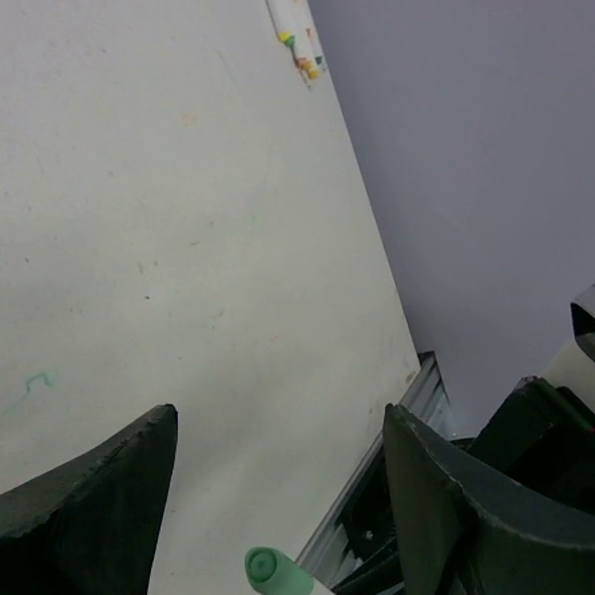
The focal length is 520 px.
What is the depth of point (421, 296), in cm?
80.7
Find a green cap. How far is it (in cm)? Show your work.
Position in the image: (276, 578)
Edges: (263, 594), (289, 559)
Apparent span = sqrt((289 - 263)**2 + (594 - 559)**2) = 44 px
Physical span ~ 1.3 cm
Depth = focal length * physical span / apparent span = 520 * 1.3 / 44 = 15.4 cm
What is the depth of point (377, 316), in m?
0.697
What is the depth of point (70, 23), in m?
0.341
